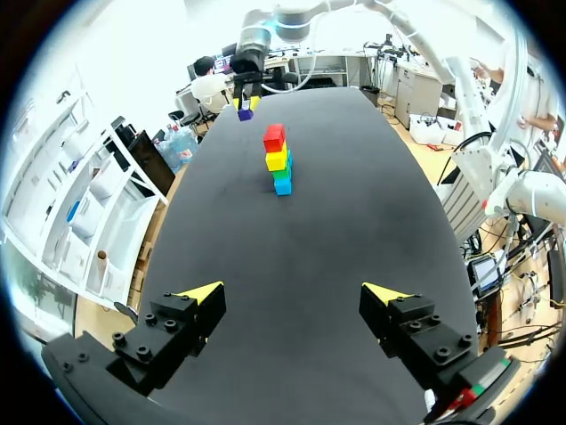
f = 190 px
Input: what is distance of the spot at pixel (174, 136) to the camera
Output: About 71.1 inches
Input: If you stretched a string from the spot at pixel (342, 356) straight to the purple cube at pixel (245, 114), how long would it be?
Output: About 21.4 inches
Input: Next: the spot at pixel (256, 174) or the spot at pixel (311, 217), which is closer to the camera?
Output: The spot at pixel (311, 217)
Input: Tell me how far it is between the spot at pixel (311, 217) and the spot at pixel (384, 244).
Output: About 5.8 inches
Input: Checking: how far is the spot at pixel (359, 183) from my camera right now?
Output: About 15.0 inches
